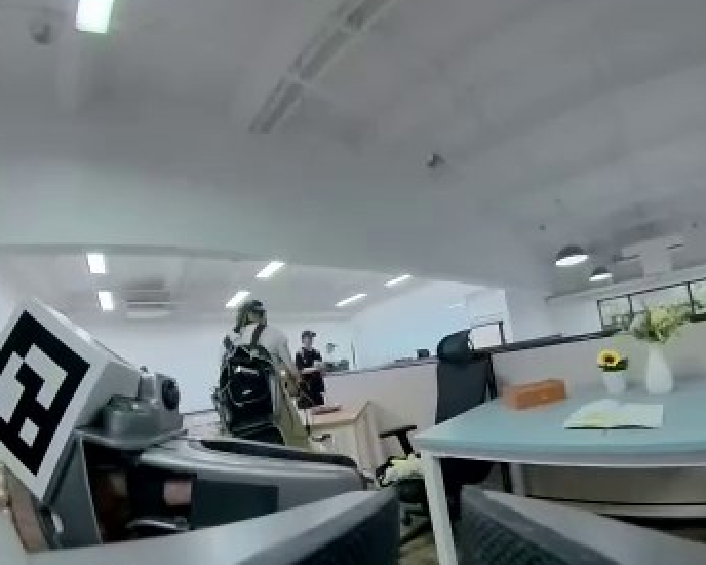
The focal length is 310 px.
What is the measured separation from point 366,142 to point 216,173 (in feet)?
5.805

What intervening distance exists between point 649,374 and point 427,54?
119.54 inches

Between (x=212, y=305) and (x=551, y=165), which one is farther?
(x=212, y=305)

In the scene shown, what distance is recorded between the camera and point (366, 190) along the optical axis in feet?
11.954

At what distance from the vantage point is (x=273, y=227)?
294.9 cm

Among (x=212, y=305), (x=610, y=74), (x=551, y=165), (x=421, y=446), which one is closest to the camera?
(x=421, y=446)

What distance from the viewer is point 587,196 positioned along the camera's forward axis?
4.329m

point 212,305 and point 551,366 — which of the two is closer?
point 551,366

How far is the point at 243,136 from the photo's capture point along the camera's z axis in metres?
3.009

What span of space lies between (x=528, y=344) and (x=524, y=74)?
113.14 inches

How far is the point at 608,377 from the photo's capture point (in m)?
0.933

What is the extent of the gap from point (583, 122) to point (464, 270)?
101.22 inches

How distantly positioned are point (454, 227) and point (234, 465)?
4590 mm

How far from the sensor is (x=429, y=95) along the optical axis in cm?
303.0

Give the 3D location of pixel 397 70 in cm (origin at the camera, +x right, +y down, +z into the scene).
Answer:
(32.4, -200.8, 273.0)

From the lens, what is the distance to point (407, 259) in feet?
12.392

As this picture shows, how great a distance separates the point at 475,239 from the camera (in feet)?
14.985

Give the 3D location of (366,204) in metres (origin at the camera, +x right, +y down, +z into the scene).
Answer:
(0.136, -0.896, 3.609)

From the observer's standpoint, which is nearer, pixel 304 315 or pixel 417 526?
pixel 417 526

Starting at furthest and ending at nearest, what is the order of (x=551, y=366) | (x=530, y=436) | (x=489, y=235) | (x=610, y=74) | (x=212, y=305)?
1. (x=212, y=305)
2. (x=489, y=235)
3. (x=610, y=74)
4. (x=551, y=366)
5. (x=530, y=436)

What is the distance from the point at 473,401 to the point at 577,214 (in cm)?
521.5

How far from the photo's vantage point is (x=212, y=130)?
112.01 inches

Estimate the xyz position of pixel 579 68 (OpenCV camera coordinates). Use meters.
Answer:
(2.130, -2.330, 2.408)
